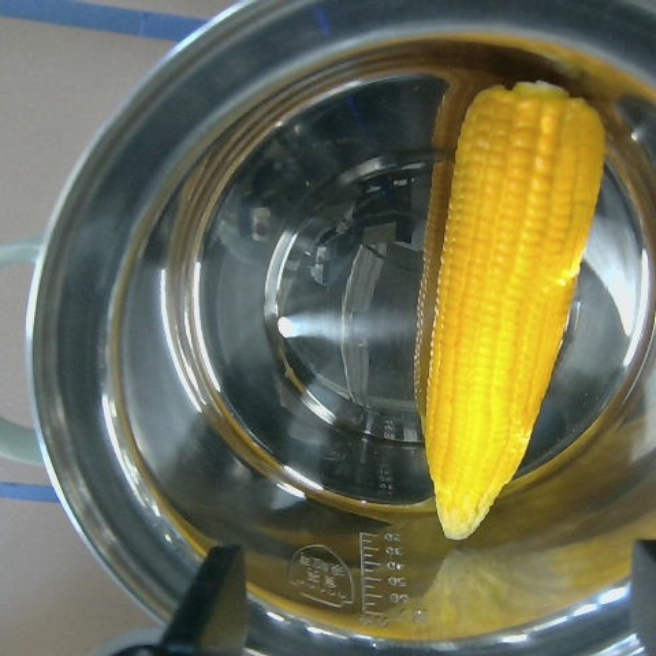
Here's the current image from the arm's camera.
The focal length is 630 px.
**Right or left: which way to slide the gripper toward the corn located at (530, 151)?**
right

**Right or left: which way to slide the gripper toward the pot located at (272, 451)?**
left

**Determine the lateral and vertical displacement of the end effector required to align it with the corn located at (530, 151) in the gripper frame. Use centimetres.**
Shift 3.2 centimetres right and 10.8 centimetres up.

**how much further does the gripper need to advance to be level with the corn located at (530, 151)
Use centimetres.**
About 4.1 centimetres along the axis.

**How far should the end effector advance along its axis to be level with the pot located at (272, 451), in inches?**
Still 3.9 inches.

